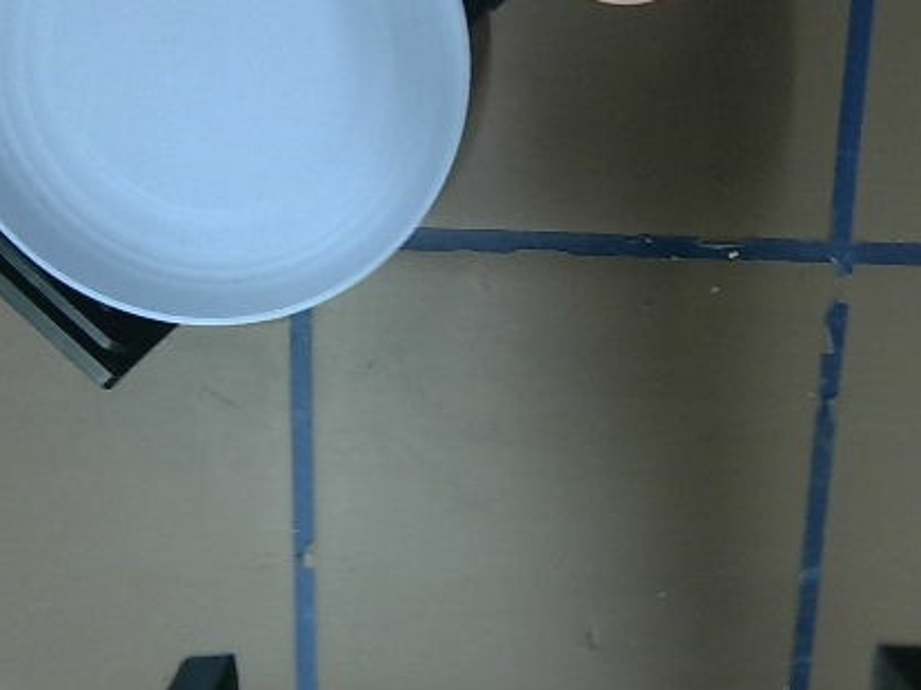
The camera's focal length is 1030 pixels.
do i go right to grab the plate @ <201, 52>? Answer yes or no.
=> no
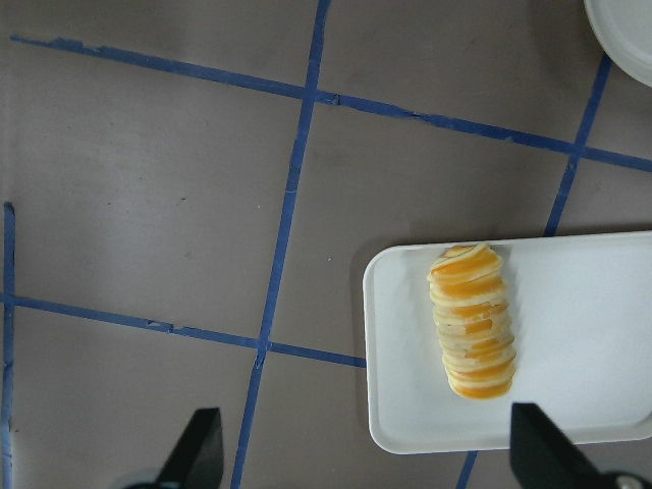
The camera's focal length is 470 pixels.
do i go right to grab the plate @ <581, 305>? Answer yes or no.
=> yes
